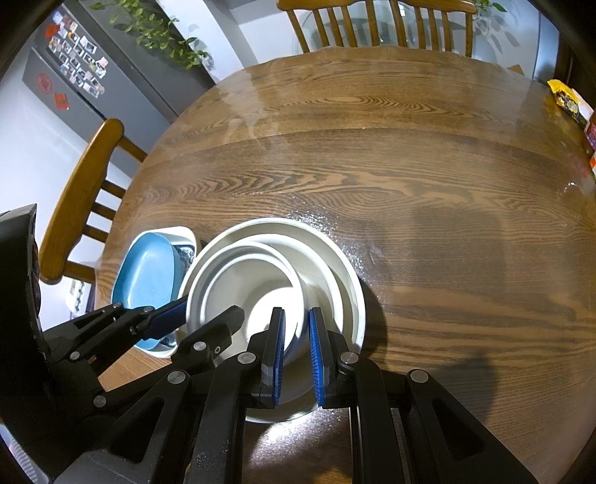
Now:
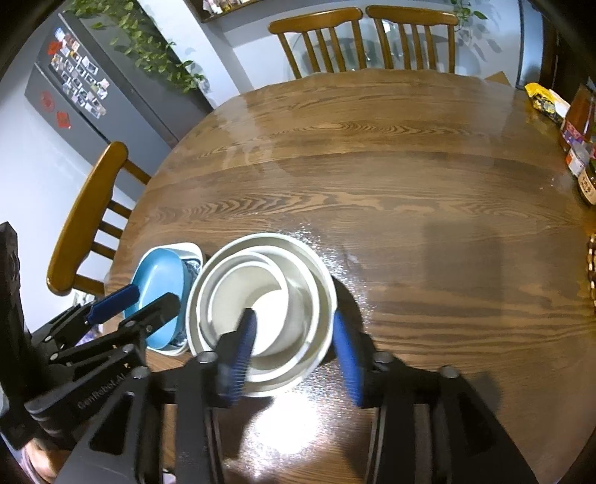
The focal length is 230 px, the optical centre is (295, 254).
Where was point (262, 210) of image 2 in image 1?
[268, 189]
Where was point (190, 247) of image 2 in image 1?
[183, 231]
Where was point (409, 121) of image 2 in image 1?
[434, 101]
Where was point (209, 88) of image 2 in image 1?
[213, 65]
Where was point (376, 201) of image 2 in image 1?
[402, 185]
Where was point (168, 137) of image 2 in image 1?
[168, 114]
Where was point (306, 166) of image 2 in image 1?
[320, 141]
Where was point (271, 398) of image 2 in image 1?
hidden
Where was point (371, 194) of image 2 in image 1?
[396, 177]
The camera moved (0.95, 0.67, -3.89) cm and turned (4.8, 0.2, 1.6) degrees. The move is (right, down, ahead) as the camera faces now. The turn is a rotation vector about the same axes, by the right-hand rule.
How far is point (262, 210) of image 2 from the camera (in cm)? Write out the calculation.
Match in image 1: (268, 189)
Lens distortion: small
Corrected for the turn = (268, 189) rotated by (-4.8, -0.2, -1.6) degrees = (266, 210)
Disparity in x = 266 - 262 = 4 px, too small to triangulate
Estimated depth ≈ 28.8 cm
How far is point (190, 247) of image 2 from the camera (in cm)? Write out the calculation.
Match in image 1: (183, 231)
Lens distortion: too large to triangulate
Estimated depth ≈ 26.7 cm
